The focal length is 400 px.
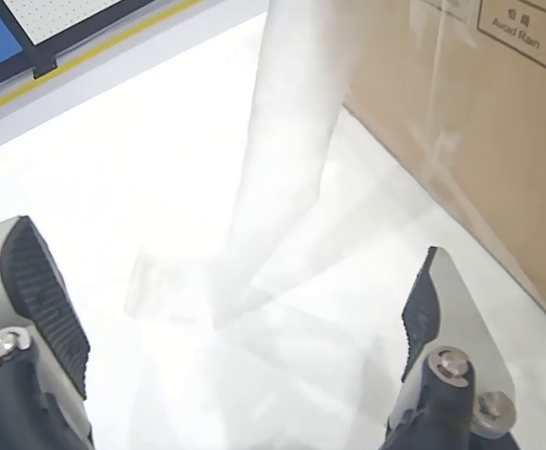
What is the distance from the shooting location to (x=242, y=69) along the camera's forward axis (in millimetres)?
359

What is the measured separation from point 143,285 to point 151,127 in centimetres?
16.2

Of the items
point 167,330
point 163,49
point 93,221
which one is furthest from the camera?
point 163,49

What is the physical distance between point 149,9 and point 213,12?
479 mm

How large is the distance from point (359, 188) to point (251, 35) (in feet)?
0.761

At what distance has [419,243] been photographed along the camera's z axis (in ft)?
0.708

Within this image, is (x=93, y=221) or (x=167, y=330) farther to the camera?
(x=93, y=221)

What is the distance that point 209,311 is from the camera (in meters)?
0.217

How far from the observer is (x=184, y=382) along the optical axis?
0.640ft

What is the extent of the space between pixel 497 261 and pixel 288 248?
104mm

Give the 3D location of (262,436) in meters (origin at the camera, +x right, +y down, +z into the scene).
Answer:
(-0.004, 0.094, 0.174)

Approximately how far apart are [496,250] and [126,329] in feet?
0.644

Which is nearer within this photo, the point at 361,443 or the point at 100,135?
the point at 361,443

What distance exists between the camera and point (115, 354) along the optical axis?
213 mm

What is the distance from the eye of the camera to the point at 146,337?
215mm

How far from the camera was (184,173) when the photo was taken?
0.961 ft

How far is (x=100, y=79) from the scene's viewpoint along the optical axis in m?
1.752

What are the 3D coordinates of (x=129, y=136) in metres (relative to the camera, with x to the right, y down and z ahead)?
(-0.126, -0.079, 0.339)

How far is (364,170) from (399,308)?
0.308 feet

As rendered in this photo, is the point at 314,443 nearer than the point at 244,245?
Yes

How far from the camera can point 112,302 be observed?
0.235m

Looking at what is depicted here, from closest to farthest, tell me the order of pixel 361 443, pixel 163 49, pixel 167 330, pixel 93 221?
pixel 361 443
pixel 167 330
pixel 93 221
pixel 163 49

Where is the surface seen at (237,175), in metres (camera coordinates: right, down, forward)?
(-0.025, -0.035, 0.278)
